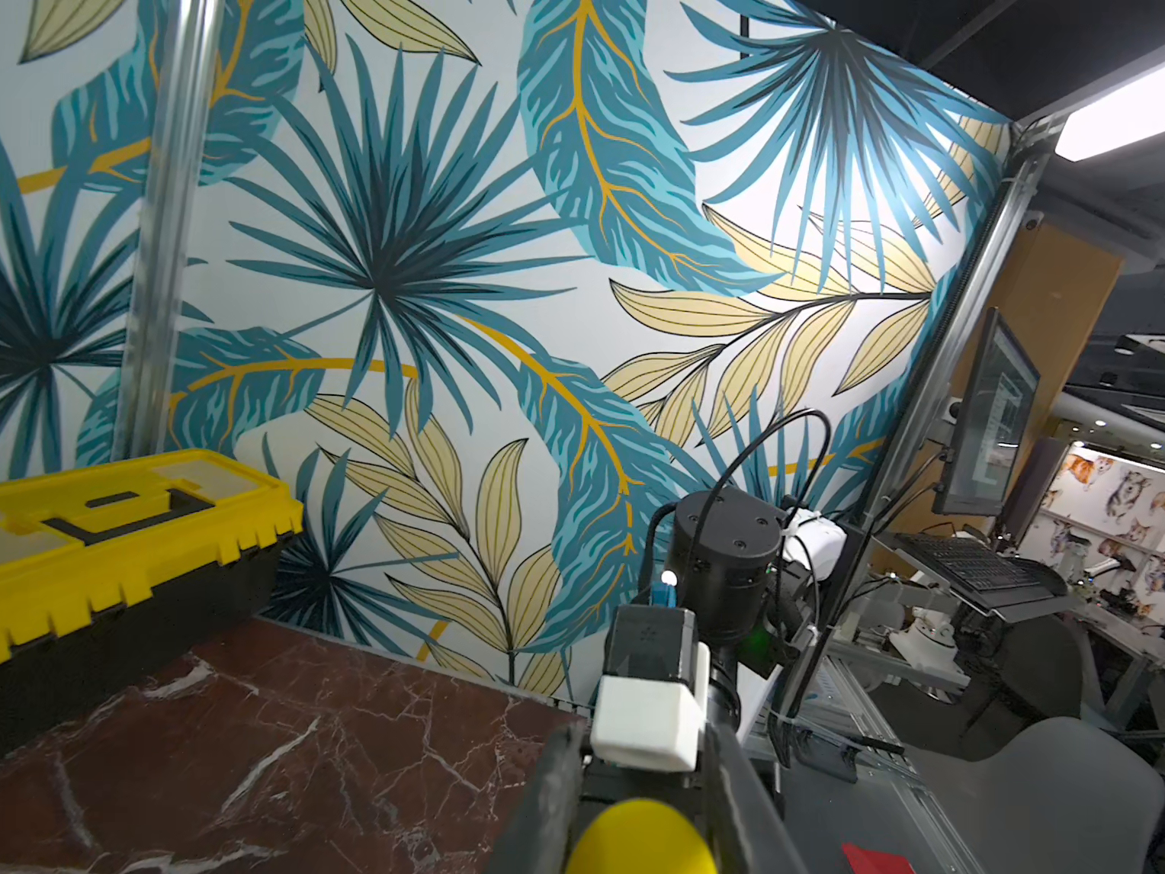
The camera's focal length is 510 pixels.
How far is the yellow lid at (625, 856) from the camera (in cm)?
6.5
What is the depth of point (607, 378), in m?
0.725
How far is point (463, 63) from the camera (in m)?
0.628
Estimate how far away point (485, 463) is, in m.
0.745
